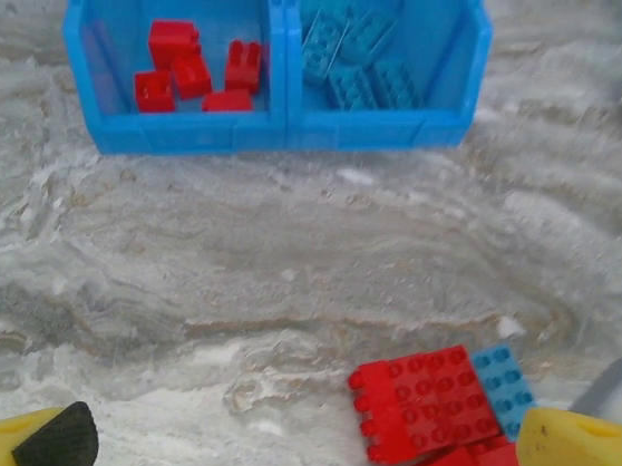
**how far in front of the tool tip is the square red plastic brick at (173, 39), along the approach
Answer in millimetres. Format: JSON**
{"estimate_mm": 382}

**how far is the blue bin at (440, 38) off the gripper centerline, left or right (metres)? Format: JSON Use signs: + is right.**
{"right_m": 0.120}

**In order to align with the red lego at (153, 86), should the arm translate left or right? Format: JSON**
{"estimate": "left"}

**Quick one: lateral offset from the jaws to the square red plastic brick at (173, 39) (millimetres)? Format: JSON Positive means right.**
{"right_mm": -119}

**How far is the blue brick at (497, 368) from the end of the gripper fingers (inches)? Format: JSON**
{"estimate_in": 10.3}

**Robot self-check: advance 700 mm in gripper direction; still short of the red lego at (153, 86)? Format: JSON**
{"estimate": false}

